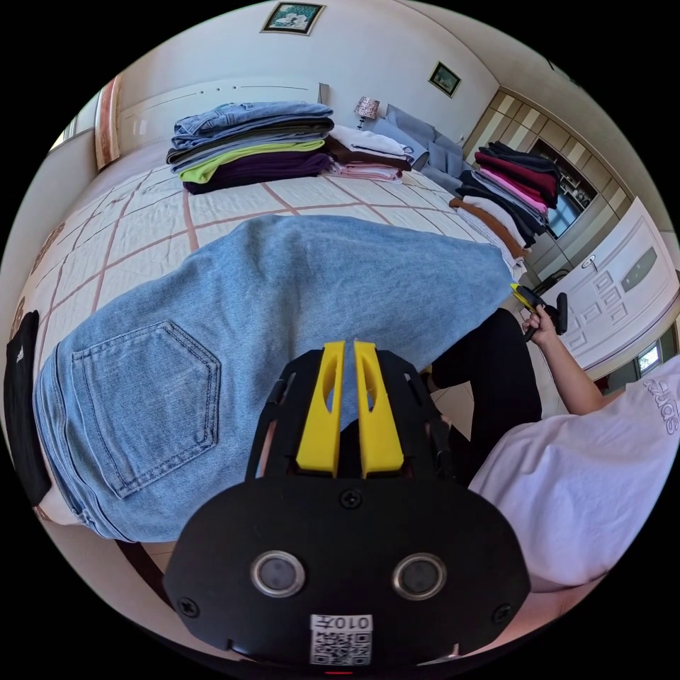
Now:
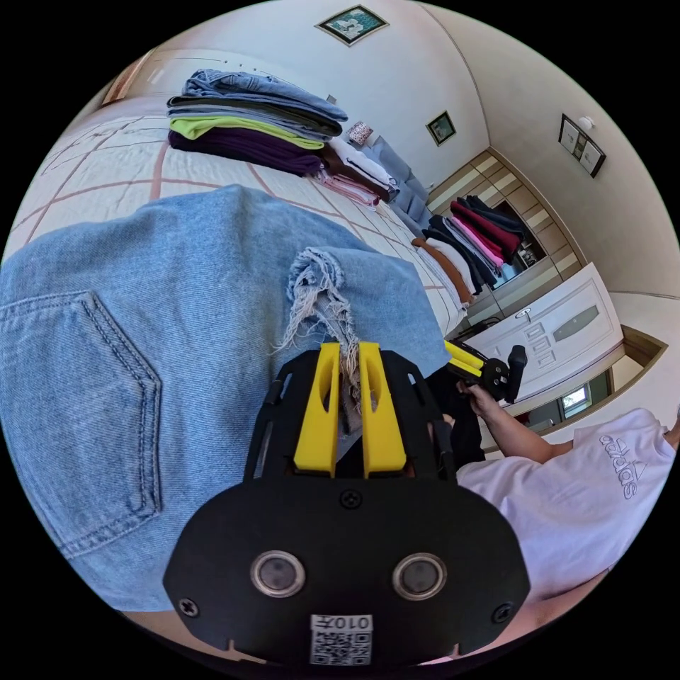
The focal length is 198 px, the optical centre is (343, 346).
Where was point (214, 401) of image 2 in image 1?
[251, 369]
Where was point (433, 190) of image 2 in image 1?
[465, 143]
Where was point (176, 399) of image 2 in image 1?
[230, 372]
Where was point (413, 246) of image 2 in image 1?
[451, 208]
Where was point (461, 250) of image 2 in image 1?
[500, 202]
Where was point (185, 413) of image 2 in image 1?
[234, 379]
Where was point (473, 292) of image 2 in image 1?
[524, 245]
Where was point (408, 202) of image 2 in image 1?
[443, 160]
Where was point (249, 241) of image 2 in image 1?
[264, 259]
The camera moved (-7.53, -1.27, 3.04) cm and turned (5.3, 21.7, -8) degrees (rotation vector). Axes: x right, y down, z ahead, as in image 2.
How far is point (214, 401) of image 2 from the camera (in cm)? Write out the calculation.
Match in image 1: (251, 369)
Lens distortion: too large to triangulate
Depth by eye ~ 10.1 cm
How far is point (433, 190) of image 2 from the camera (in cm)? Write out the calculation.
Match in image 1: (465, 143)
Lens distortion: too large to triangulate
Depth by eye ~ 321.8 cm
